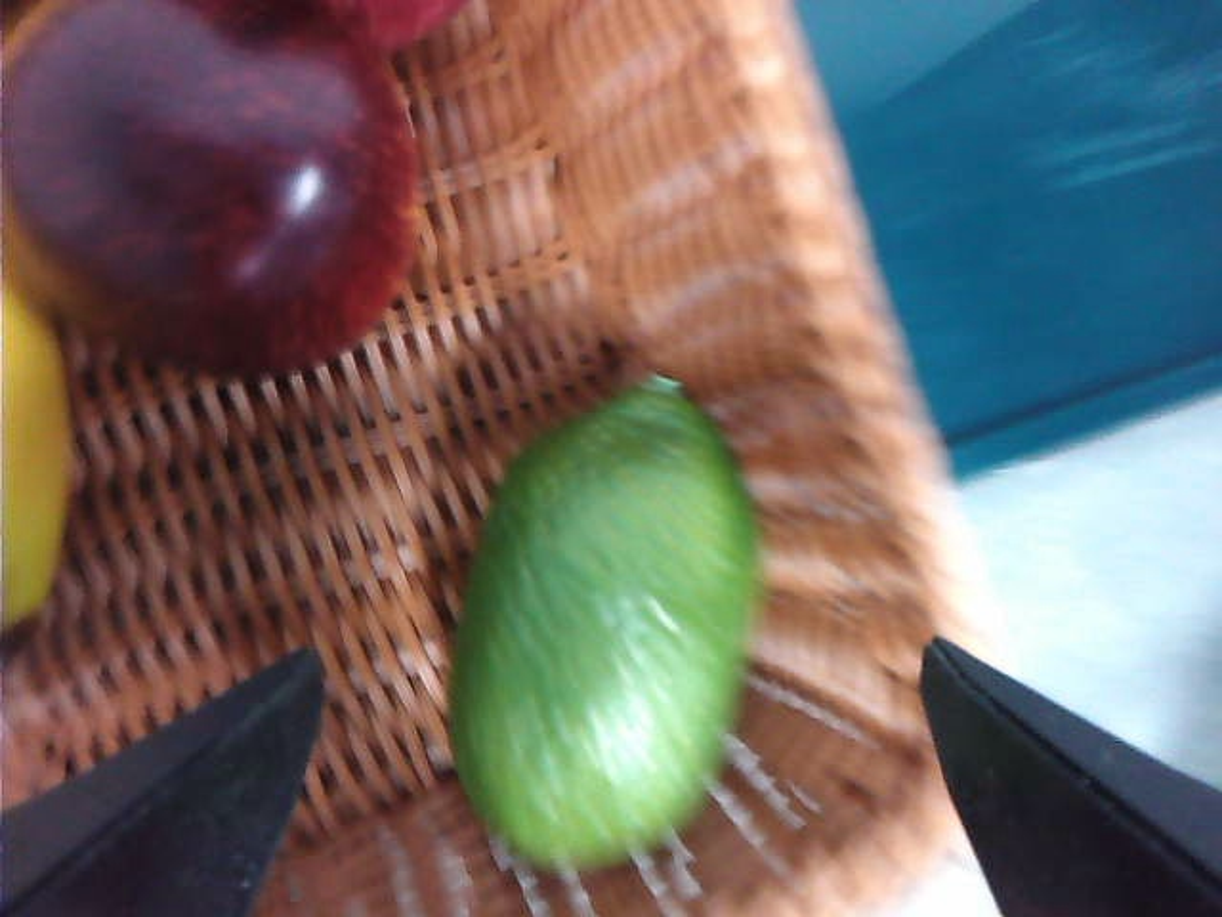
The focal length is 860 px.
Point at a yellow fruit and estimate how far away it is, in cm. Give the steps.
Location: (25, 470)
Endpoints: (37, 314), (37, 608)
Apparent span = 608 - 314 = 294 px
Real span ~ 5.0 cm
Distance from the camera = focal length * real span / apparent span = 860 * 5.0 / 294 = 14.6 cm
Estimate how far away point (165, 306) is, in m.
0.13
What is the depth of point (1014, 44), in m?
0.23
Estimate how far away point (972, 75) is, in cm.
22.9
